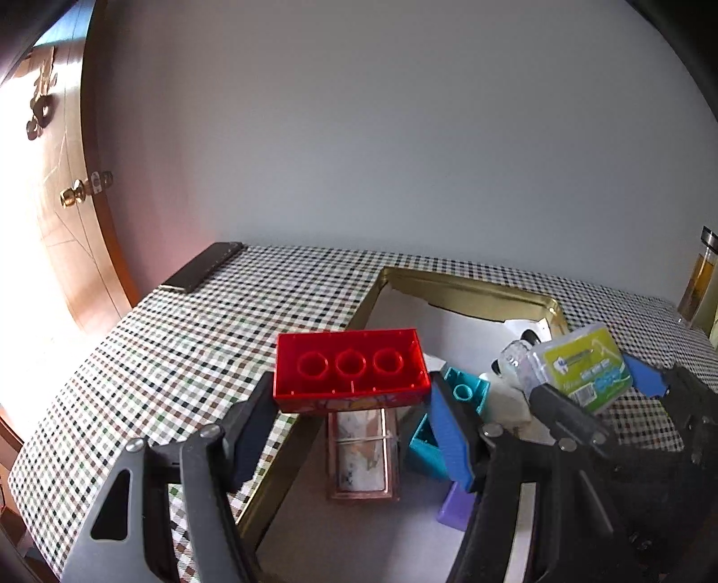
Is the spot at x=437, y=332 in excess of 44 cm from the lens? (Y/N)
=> N
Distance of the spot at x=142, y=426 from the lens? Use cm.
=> about 17.4 cm
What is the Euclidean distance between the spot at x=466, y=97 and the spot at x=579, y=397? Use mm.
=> about 382 mm
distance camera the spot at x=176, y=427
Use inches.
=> about 7.1 in
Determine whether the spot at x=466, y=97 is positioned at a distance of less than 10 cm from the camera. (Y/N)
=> N
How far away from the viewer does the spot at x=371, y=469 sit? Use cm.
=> about 13.0 cm
